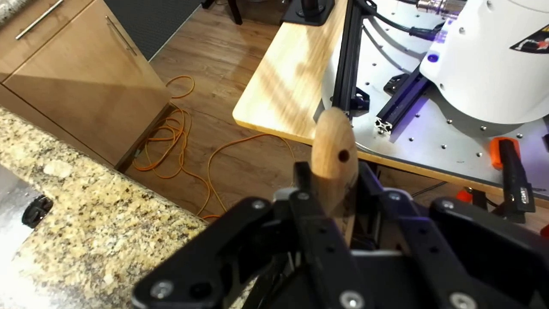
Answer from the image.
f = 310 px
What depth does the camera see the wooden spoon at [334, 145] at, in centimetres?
14.9 cm
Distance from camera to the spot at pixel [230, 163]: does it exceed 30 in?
yes
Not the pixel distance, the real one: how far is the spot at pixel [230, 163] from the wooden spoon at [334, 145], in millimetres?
1381 mm
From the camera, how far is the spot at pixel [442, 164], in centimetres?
39.3 cm
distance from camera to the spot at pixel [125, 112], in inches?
57.9 in
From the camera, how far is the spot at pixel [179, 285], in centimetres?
8.2 cm
